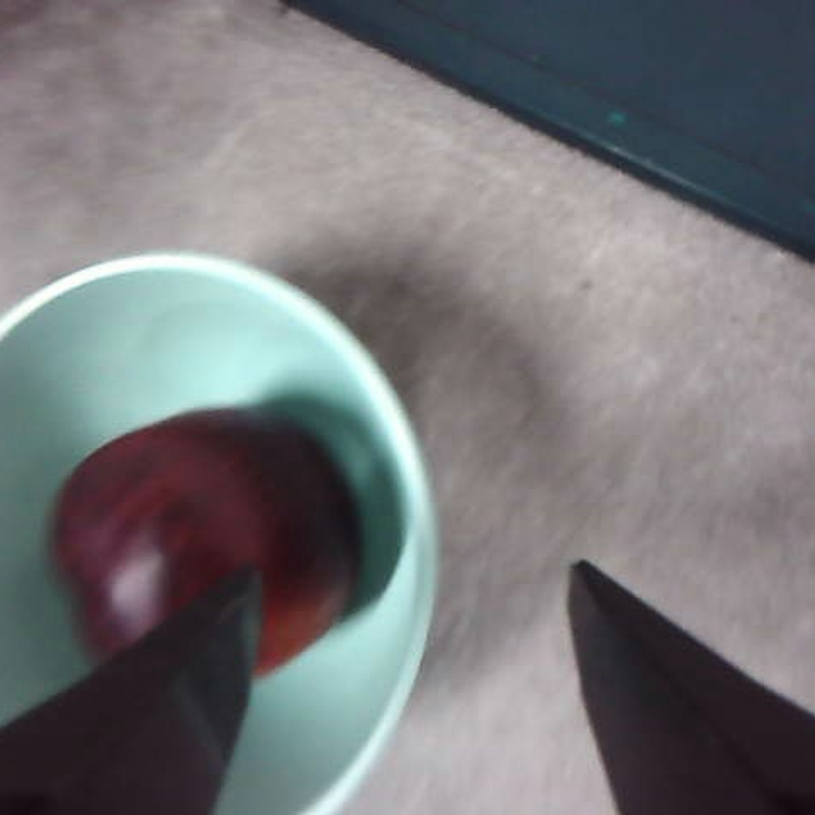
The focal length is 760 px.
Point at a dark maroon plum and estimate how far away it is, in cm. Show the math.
Position in the image: (199, 496)
Edge pixels: (55, 518), (357, 553)
Size in the image = √((357 − 55)² + (553 − 518)²) = 304 px
Physical size ≈ 6.3 cm
Depth = focal length × physical size / size in the image = 760 × 6.3 / 304 = 15.8 cm
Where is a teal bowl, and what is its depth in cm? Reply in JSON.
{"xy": [128, 343], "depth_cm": 16.9}
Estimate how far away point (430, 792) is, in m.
0.18
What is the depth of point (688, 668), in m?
0.09
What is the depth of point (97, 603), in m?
0.14
